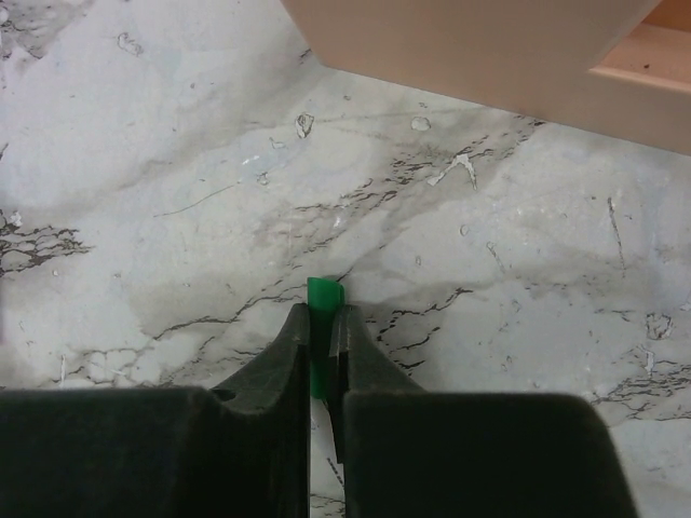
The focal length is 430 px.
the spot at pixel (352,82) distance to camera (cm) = 15.0
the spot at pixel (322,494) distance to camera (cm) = 15.9
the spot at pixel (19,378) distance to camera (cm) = 18.2
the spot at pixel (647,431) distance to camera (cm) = 13.8
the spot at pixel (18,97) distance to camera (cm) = 17.5
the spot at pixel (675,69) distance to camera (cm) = 12.3
